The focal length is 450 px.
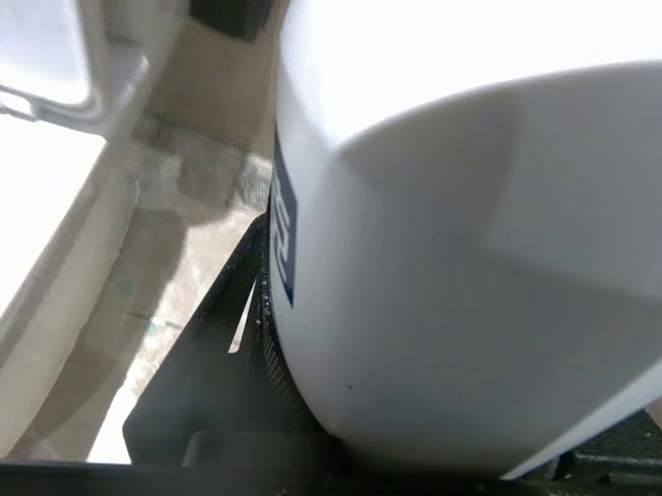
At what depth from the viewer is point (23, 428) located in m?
0.568

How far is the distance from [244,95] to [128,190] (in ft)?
0.877

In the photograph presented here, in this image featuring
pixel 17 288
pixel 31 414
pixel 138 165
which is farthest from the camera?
pixel 138 165

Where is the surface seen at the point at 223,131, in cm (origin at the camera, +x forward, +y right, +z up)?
(87.2, -21.2, 22.8)

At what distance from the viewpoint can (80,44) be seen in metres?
0.283

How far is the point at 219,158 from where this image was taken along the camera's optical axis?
90.1 centimetres

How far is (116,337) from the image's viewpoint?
2.260ft

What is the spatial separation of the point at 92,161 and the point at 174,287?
0.432m

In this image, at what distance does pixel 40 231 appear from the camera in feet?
1.050

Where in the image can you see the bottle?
[479,261]

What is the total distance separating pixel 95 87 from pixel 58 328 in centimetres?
38.4

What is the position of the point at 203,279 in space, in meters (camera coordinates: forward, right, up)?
(0.773, -0.222, -0.054)

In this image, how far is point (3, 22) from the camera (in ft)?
0.902

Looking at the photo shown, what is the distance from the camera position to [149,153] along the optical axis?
2.820 feet

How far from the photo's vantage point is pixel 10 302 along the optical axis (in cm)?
29.9

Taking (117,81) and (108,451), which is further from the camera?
(108,451)

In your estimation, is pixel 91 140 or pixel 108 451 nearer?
pixel 91 140
